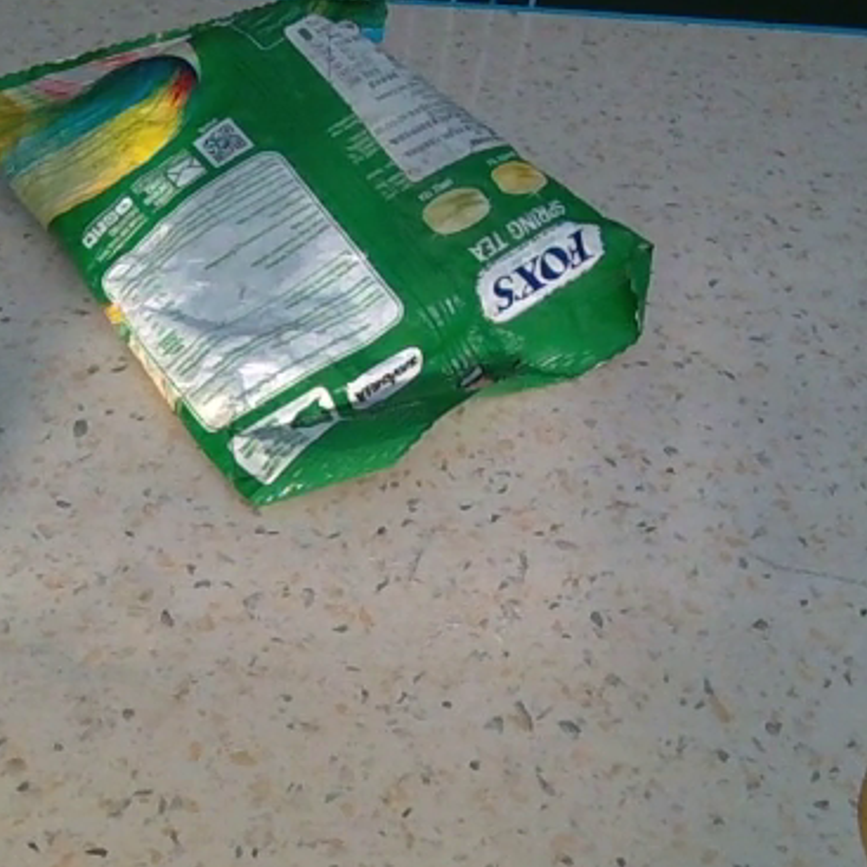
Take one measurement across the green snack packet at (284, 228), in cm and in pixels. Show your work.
Real span ≈ 11.1 cm
Opposite edges: (131, 346), (453, 101)
Apparent span = √((453 − 131)² + (346 − 101)²) = 405 px
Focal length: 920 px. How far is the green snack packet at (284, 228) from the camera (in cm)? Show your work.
Depth = focal length × real span ÷ apparent span = 920 × 11.1 ÷ 405 = 25.2 cm
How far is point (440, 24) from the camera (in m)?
0.381
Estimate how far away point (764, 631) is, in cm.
19.7
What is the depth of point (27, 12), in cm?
36.0
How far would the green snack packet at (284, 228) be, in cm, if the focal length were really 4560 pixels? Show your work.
Depth = focal length × real span ÷ apparent span = 4560 × 11.1 ÷ 405 = 125.0 cm
